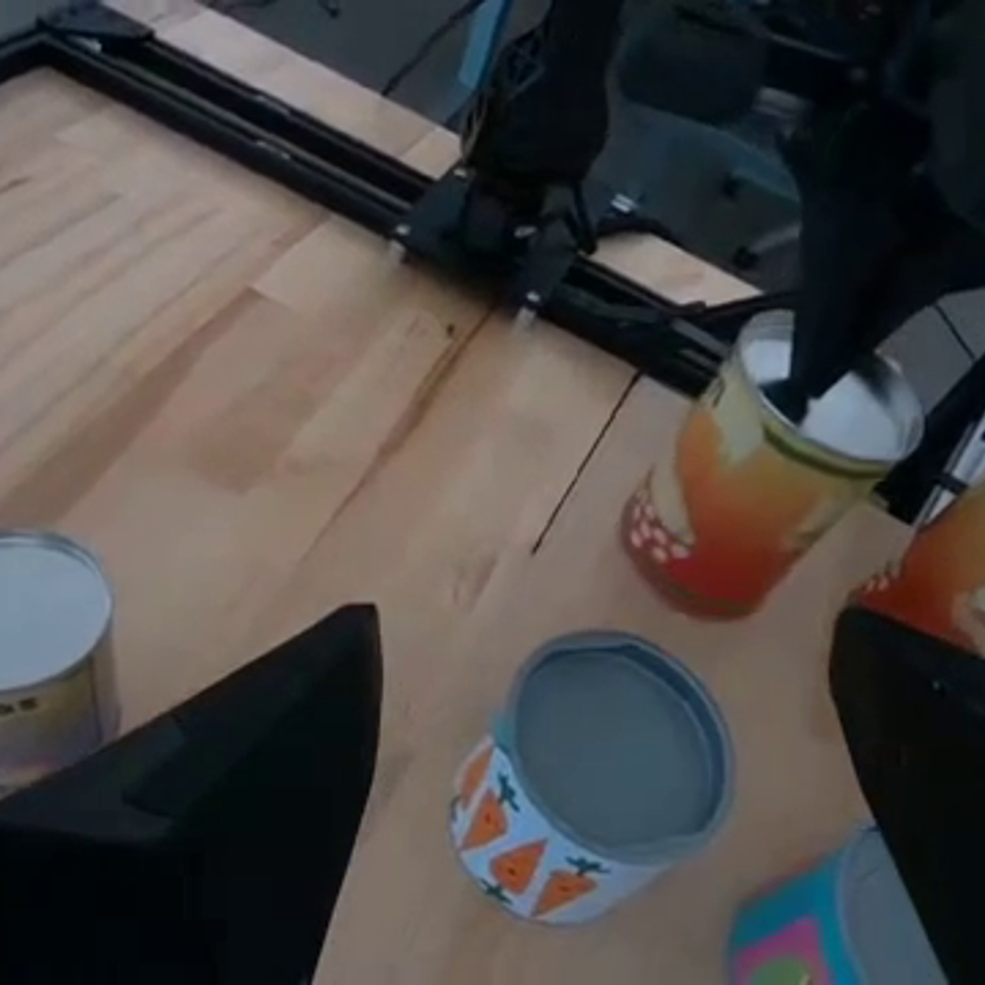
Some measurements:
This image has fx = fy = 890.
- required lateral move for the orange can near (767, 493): right
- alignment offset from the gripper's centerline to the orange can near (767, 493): right 7cm, then down 5cm
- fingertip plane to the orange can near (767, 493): 20cm
